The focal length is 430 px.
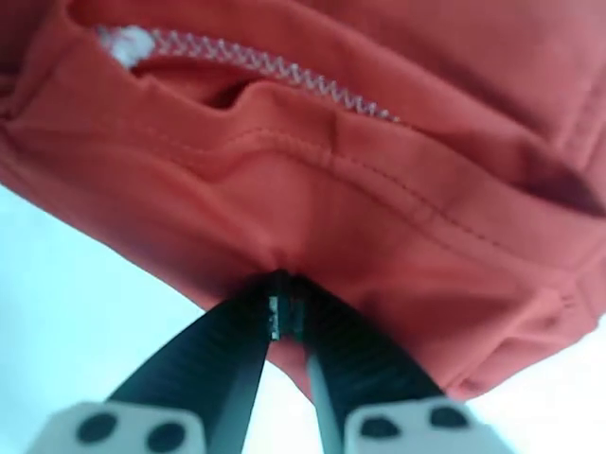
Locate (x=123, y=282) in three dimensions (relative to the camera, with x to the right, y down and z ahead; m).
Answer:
(-0.055, 0.016, 0.124)

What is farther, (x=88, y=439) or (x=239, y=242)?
(x=239, y=242)

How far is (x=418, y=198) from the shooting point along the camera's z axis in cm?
11.1

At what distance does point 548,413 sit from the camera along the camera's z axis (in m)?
0.14

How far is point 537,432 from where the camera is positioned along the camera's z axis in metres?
0.14

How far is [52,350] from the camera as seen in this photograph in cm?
13.9

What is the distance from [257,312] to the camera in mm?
110

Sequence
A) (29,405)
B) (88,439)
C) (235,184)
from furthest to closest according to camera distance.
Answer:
(29,405) → (235,184) → (88,439)

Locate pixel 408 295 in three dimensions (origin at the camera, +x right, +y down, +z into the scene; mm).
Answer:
(27, 19, 122)

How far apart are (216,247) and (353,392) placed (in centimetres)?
5.7

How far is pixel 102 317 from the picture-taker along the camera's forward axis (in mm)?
131

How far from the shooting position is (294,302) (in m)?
0.12

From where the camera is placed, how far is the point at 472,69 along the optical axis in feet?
0.32

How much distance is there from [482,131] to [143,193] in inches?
3.43

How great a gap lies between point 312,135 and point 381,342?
0.176 feet

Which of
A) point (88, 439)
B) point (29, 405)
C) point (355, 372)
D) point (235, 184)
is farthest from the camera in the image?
point (29, 405)

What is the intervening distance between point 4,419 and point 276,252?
0.418 feet

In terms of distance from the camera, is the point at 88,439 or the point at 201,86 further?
the point at 201,86

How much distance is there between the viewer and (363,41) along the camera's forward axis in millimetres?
98

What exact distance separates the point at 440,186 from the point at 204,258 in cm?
6.8

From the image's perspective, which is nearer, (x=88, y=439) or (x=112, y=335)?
(x=88, y=439)

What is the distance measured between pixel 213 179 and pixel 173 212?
0.046 ft

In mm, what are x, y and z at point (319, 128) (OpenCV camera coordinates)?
(2, -25, 108)
